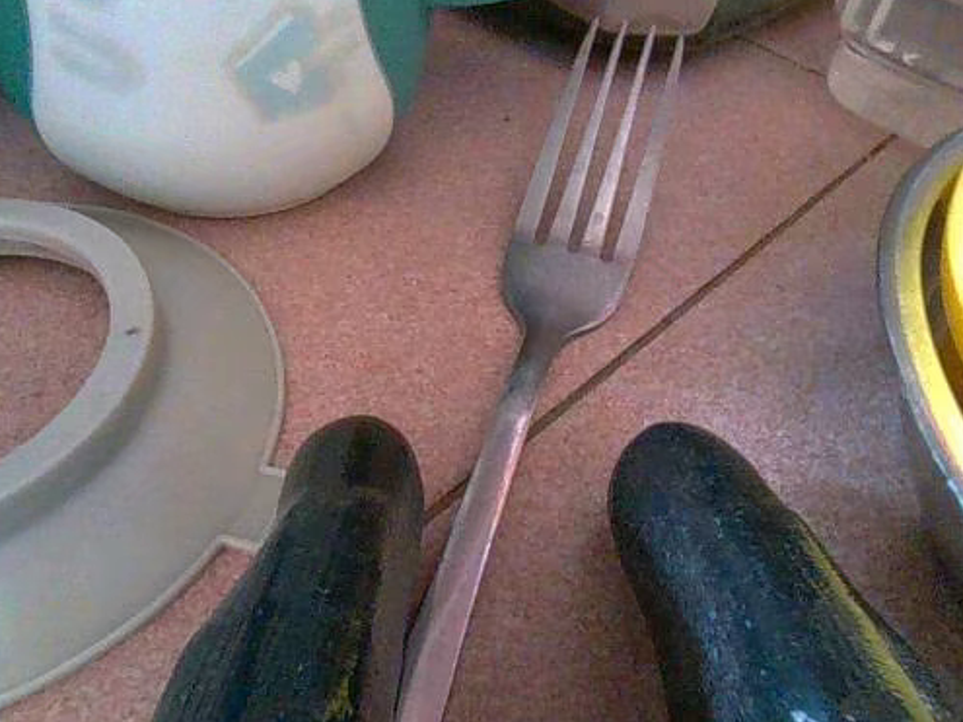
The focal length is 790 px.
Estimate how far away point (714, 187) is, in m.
0.166
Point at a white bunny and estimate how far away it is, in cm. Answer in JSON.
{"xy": [193, 65], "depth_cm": 10.7}
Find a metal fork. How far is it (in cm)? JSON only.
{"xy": [572, 277], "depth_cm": 14.3}
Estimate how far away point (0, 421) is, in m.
0.115
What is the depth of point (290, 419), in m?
0.120
